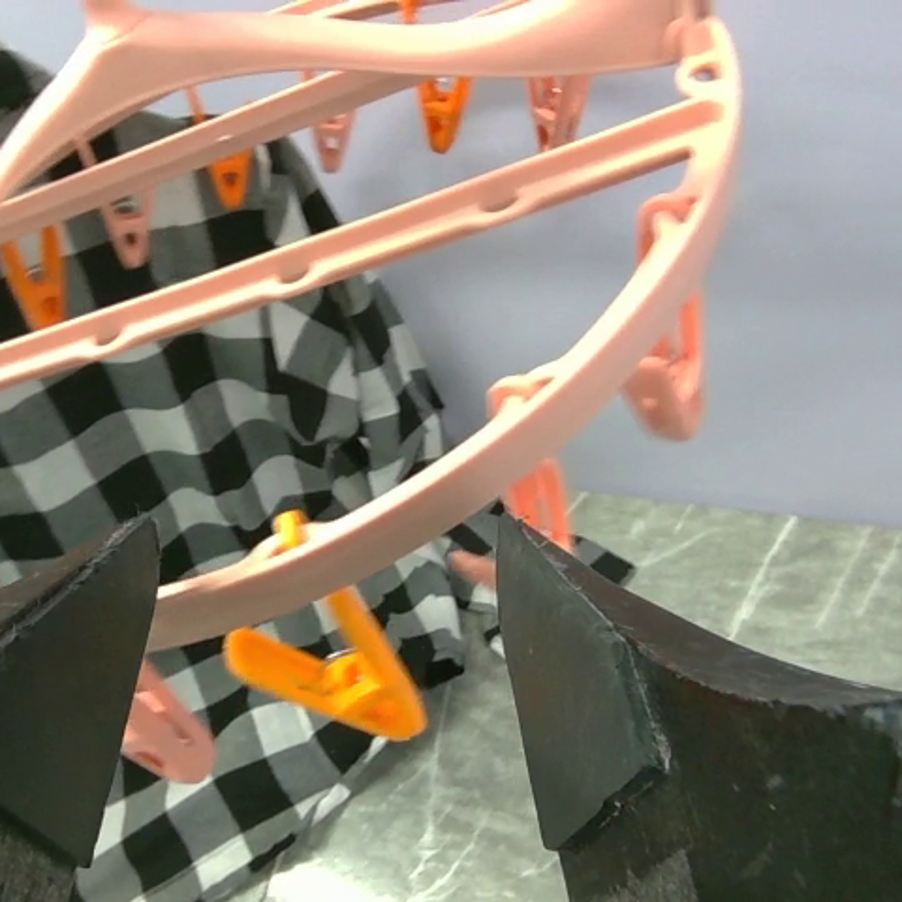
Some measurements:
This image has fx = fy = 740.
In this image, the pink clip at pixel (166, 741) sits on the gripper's left.
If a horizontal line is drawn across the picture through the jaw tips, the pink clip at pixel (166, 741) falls below it.
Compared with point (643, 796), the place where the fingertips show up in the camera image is higher.
